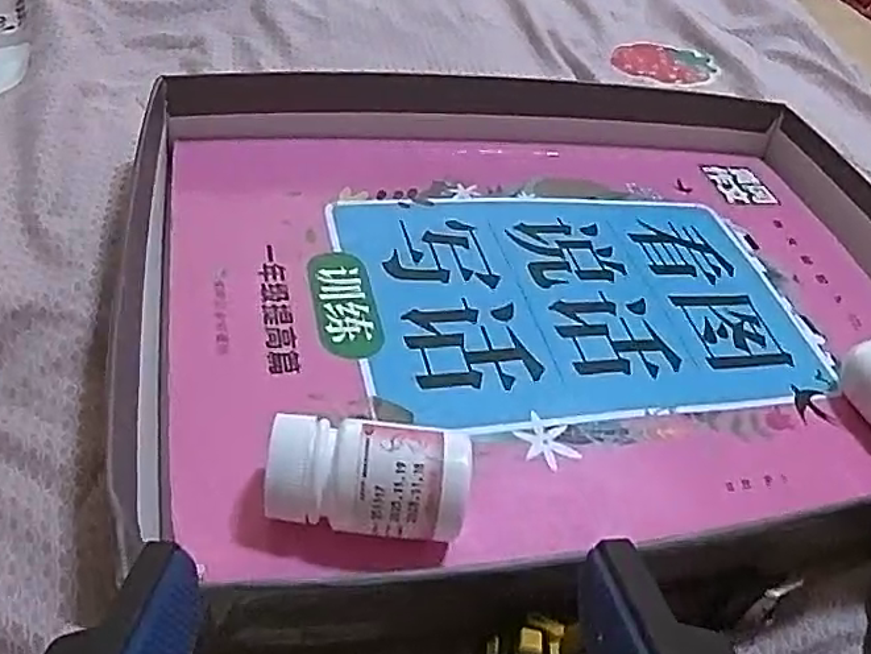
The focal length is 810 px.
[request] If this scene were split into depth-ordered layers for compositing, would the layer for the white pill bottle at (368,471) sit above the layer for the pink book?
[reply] yes
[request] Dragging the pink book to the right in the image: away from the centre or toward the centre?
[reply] toward the centre
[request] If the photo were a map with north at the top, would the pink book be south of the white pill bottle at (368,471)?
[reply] no
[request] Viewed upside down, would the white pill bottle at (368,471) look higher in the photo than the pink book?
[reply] yes
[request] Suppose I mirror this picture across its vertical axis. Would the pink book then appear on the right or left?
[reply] right
